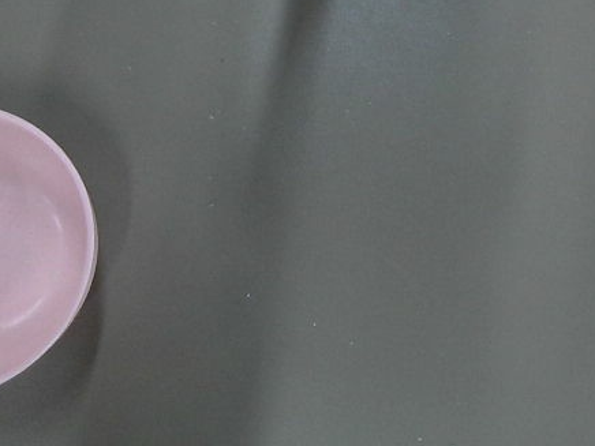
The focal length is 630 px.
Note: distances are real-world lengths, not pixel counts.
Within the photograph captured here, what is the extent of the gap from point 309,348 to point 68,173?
5.98 inches

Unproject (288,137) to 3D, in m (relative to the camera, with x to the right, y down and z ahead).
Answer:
(-0.005, -0.049, 0.356)

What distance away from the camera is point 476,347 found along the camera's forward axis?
1.131ft

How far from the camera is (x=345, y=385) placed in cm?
34.3

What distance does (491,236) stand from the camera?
351mm

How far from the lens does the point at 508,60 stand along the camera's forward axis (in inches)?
14.17

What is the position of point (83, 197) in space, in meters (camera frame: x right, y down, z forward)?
(-0.099, -0.012, 0.299)

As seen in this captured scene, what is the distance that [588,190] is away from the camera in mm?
353

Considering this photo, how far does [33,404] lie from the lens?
34.3cm

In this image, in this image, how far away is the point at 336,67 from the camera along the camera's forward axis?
360mm

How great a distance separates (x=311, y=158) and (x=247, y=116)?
4.4cm

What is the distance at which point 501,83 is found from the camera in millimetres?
359

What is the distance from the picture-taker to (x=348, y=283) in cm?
34.8

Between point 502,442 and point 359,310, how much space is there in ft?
0.338

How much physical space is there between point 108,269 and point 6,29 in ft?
0.495

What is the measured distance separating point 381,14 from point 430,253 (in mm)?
142

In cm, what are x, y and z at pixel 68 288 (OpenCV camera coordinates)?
(-11.7, 3.3, 33.2)

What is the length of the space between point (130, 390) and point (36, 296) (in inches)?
2.77
